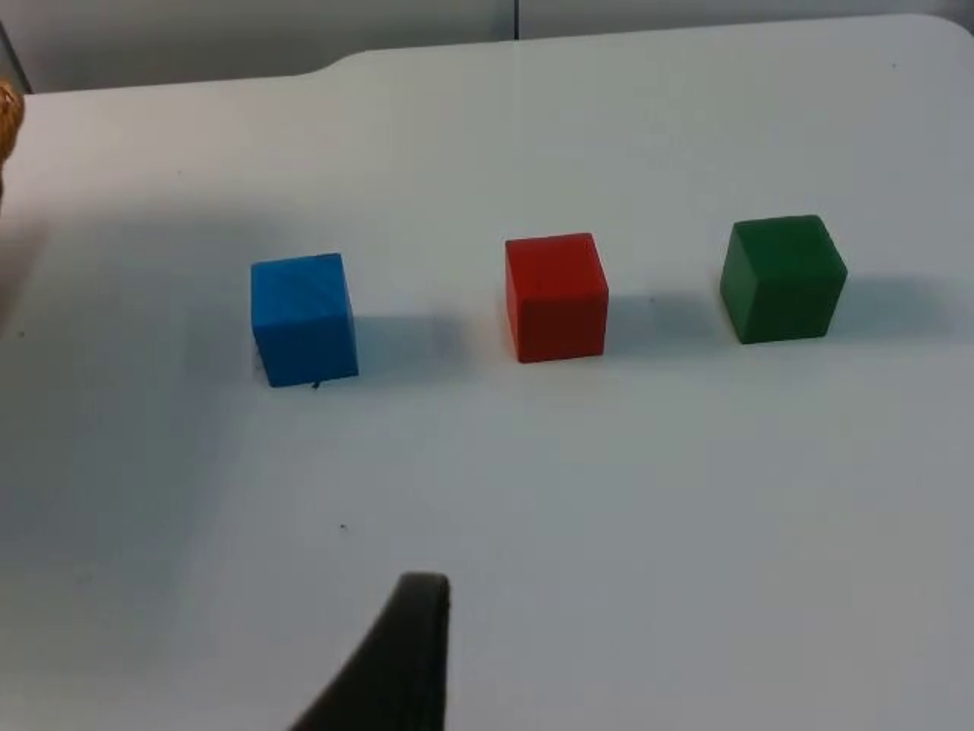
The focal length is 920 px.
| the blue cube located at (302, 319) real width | 5 cm |
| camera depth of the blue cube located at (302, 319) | 48 cm |
